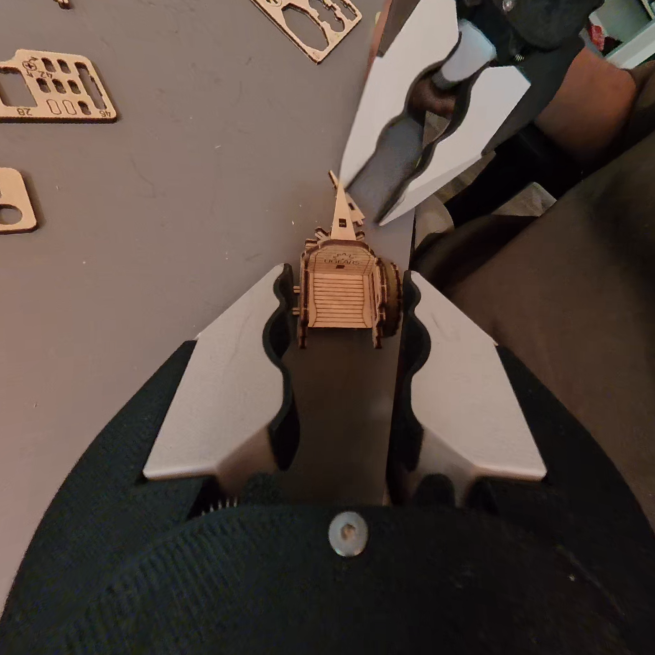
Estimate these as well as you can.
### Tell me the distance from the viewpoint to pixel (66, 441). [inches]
Around 4.3 in

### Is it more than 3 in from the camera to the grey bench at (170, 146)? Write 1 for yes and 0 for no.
1

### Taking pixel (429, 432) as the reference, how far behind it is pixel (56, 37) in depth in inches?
Around 2.5 in

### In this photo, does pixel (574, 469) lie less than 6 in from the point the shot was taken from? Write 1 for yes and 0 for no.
1

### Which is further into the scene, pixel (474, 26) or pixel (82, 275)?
Pixel (474, 26)

